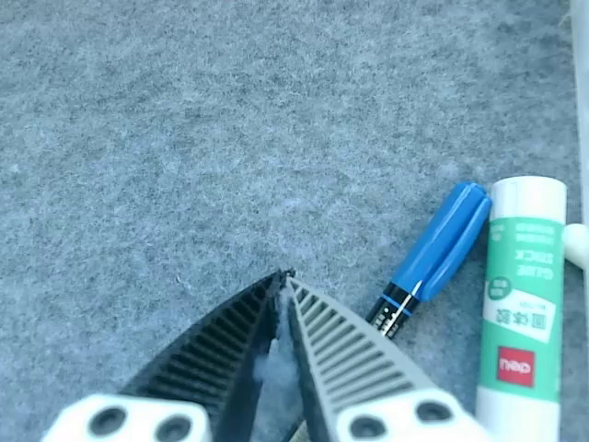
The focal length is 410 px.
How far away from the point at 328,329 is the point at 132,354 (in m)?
0.08

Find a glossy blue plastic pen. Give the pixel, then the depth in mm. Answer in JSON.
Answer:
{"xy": [433, 249], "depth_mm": 122}

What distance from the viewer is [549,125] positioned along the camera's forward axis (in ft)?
0.48

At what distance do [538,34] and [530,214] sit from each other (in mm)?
82

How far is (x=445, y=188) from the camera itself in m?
0.14

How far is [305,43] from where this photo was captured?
17.0 centimetres

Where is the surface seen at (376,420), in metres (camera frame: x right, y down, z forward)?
(0.014, 0.035, 0.073)

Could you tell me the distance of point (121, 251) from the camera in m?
0.16

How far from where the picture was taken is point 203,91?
17.5 cm

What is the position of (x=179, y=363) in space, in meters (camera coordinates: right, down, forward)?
(-0.026, 0.032, 0.092)

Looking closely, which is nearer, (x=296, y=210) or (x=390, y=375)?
(x=390, y=375)

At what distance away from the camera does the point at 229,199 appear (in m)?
0.16

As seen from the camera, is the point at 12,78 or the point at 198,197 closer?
the point at 198,197

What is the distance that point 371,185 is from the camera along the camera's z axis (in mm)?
150

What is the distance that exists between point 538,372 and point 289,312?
67mm

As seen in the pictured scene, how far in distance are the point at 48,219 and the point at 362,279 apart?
0.13 m

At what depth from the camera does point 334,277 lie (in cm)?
14.2

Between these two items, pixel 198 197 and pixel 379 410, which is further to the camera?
pixel 198 197
